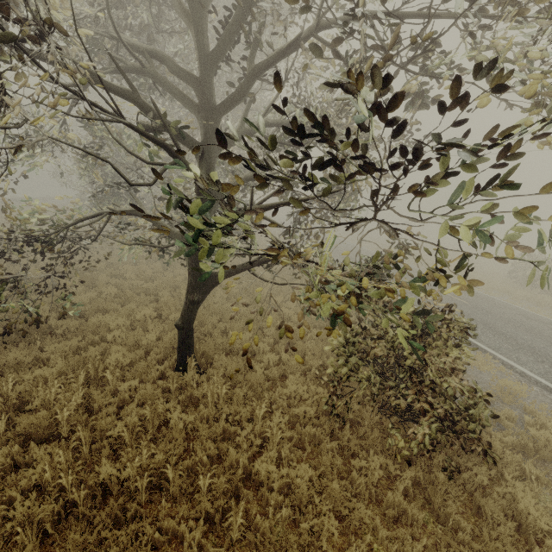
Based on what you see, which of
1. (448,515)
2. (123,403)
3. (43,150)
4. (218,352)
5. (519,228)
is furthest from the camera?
(43,150)

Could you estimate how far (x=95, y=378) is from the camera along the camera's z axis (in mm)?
6285

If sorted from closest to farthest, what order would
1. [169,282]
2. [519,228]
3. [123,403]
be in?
[519,228]
[123,403]
[169,282]

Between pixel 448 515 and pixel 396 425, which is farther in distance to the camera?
pixel 396 425

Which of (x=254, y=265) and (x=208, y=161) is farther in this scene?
(x=254, y=265)

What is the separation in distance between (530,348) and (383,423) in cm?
853

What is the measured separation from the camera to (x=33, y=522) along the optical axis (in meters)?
3.74

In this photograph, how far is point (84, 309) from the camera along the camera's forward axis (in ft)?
32.4

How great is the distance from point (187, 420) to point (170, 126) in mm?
5501

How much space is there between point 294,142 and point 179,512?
5371mm

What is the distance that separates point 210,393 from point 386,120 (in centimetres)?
584

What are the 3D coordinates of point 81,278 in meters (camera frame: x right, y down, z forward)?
(-8.67, 0.10, 12.30)

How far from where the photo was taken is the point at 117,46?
657 cm

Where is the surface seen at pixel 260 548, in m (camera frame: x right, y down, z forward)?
(-0.20, 3.68, 3.72)

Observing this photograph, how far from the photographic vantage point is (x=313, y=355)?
8969 mm

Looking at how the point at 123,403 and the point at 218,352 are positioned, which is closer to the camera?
the point at 123,403

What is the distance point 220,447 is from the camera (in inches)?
205

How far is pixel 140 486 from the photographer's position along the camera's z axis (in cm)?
418

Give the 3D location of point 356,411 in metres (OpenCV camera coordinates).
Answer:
(1.87, 3.15, 6.41)

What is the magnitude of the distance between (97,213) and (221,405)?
17.8 feet

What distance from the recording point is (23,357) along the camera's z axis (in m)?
6.60

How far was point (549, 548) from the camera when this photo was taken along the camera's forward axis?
4168 mm

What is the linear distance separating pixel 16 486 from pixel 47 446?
23.4 inches
